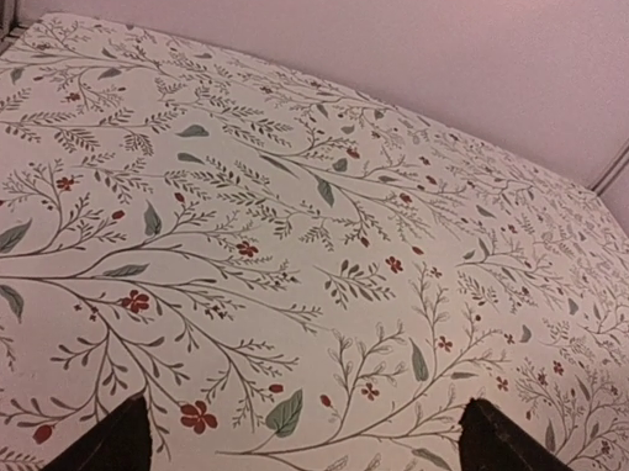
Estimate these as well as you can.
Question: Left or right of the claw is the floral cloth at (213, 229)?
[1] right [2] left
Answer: [2]

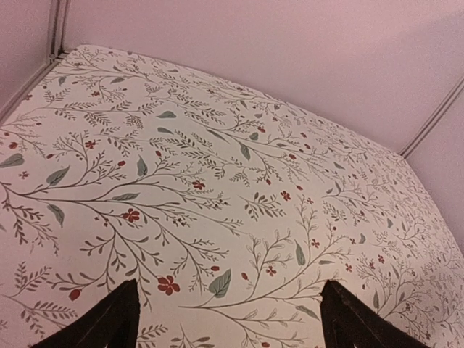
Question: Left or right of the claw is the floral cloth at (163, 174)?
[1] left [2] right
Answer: [1]

